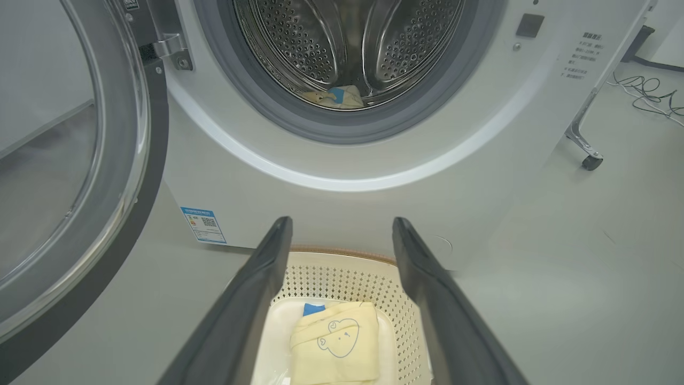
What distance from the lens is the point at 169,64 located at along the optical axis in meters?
0.327

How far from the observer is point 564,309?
0.524 meters

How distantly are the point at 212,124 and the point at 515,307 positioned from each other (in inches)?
25.76

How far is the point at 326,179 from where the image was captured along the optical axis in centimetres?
43.4

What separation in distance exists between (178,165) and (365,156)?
301mm

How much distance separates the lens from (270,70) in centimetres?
34.4

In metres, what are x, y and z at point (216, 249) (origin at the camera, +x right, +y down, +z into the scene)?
(-0.275, 0.144, 0.590)

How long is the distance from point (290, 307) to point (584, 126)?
1473 millimetres

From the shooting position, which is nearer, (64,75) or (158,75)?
(64,75)

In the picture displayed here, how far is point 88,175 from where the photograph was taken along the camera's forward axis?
0.739 feet

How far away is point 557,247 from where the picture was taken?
64.2cm

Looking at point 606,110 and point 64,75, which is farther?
point 606,110

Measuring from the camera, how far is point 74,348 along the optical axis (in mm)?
424

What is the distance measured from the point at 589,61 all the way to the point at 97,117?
19.21 inches

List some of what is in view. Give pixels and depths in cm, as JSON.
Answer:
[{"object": "steel drum", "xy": [348, 48], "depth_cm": 33.0}]

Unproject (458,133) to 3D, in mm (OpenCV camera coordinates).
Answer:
(162, -70, 355)

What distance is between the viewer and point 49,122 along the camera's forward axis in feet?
0.657

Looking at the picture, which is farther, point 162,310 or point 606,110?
point 606,110
